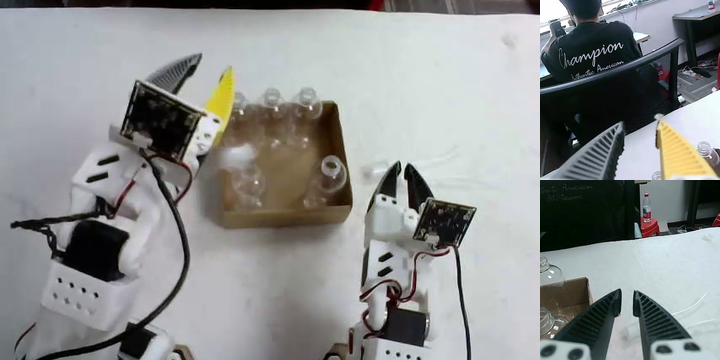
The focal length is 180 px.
distance from camera to the floor near (698, 90)	189.0 centimeters.
estimated depth of pixel (700, 28)	210.1 centimeters.
range to pixel (595, 23)	77.9 centimeters.
